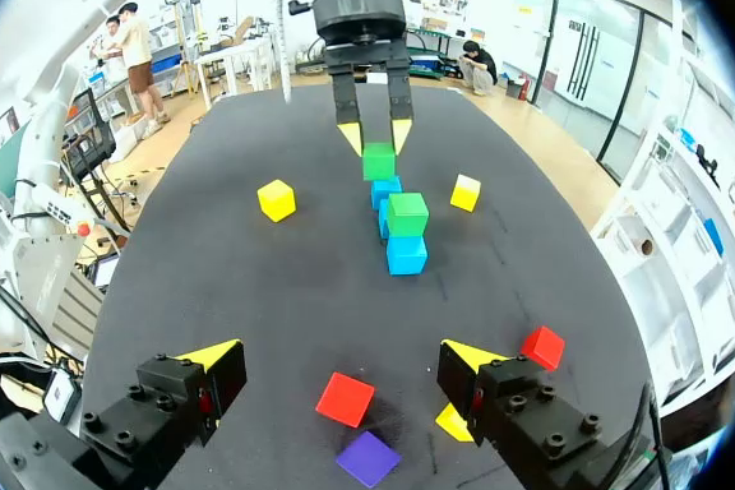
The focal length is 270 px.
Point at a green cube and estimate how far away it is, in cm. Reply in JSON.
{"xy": [407, 207], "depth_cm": 22.9}
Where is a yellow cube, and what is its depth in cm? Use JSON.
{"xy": [276, 198], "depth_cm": 27.7}
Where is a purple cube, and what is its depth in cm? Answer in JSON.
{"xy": [366, 457], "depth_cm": 13.0}
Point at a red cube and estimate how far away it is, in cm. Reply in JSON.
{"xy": [347, 396], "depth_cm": 15.8}
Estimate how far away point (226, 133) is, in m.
0.448
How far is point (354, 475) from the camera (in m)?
0.123
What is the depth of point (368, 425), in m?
0.169
